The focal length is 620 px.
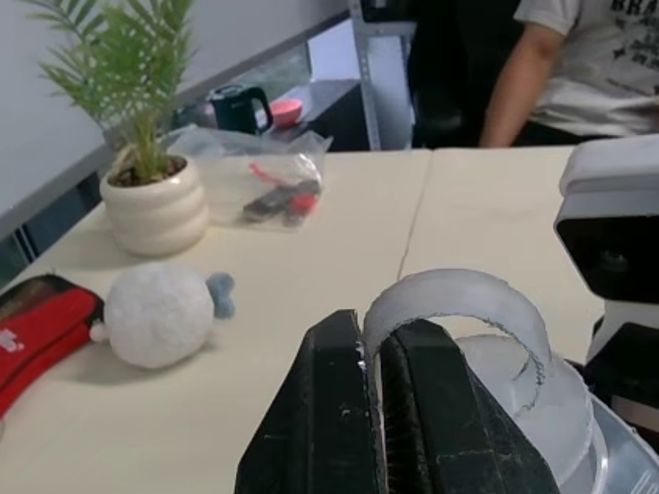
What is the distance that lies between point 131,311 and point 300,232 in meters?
0.218

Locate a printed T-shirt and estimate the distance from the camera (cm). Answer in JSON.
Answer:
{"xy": [653, 19], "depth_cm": 103.6}

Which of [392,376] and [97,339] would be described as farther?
[97,339]

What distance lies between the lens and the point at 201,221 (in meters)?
0.597

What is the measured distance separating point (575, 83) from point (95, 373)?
3.246ft

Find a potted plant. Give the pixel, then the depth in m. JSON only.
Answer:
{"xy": [145, 156], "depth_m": 0.573}

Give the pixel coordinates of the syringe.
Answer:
[495,375]

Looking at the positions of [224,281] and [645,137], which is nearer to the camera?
[645,137]

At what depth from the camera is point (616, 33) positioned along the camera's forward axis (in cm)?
106.9

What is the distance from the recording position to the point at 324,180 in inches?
27.25

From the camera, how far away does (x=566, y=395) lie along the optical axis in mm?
103

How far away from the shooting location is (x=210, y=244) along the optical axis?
0.593 m

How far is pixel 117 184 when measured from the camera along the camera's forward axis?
0.578 m

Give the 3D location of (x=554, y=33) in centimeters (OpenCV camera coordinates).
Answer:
(38.3, -36.5, 108.2)

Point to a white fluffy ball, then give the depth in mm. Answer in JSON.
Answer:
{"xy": [157, 317], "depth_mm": 416}

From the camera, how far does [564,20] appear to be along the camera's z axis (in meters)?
1.073

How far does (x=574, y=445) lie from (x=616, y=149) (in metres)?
0.095

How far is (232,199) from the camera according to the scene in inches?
24.89

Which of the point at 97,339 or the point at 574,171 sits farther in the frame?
the point at 97,339

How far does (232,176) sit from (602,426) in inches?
22.73

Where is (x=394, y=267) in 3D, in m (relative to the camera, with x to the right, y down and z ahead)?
(0.054, 0.018, 0.525)
